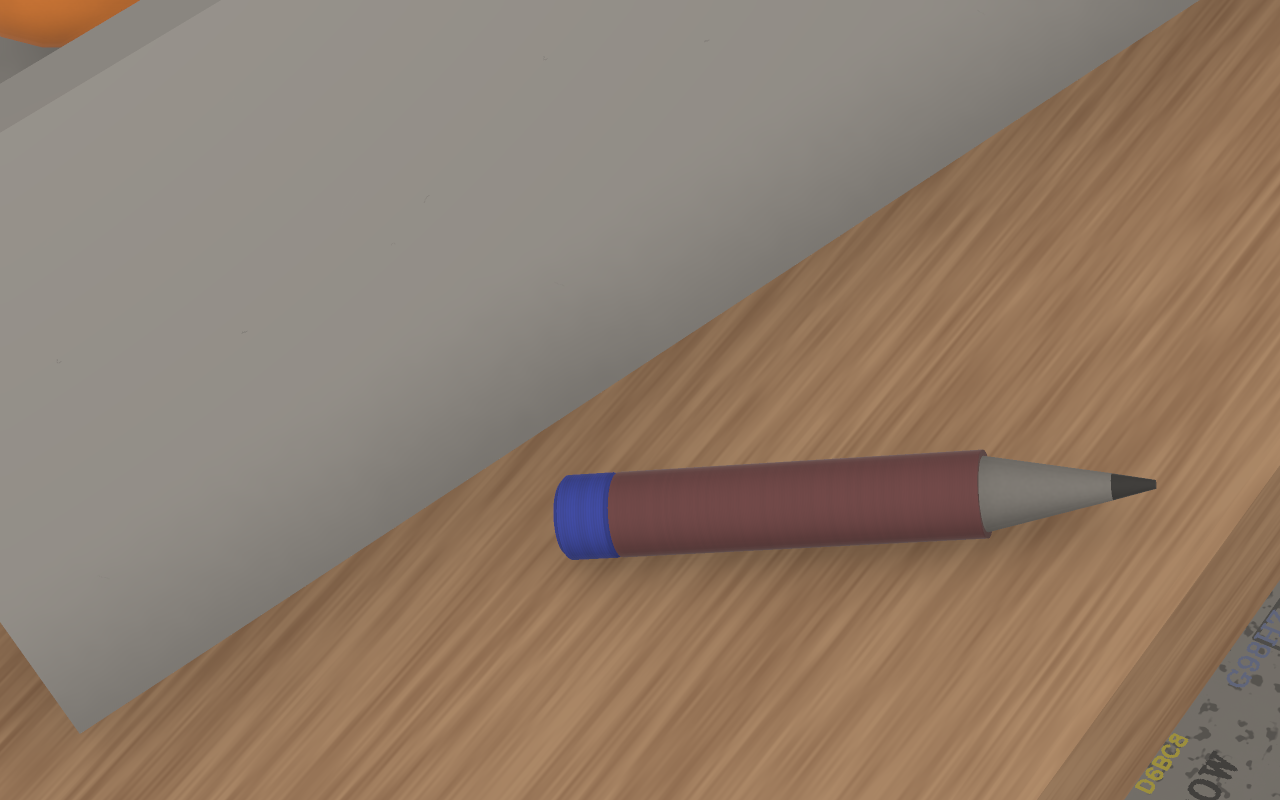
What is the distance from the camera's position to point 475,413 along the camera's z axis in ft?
1.665

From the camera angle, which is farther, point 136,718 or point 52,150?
point 136,718

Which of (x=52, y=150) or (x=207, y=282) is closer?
(x=52, y=150)

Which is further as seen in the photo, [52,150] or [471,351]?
[471,351]

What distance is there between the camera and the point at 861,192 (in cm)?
53.0

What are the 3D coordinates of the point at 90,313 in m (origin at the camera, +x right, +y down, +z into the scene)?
(-0.091, -0.014, 0.450)

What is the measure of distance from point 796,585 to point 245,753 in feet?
0.336

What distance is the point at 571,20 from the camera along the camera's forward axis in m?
0.470

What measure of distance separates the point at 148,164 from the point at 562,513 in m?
0.098

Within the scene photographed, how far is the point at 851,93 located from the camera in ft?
1.687

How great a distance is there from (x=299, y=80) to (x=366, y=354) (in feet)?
0.195

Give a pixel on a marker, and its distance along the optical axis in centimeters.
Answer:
(818, 503), 47.0 centimeters

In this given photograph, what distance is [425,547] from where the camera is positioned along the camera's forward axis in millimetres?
507

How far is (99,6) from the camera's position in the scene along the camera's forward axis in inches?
23.81

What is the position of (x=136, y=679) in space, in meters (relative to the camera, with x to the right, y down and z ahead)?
(-0.092, 0.051, 0.499)

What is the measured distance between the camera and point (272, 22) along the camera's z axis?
1.438 ft

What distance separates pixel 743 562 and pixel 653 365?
0.055m

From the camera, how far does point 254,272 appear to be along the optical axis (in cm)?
46.3
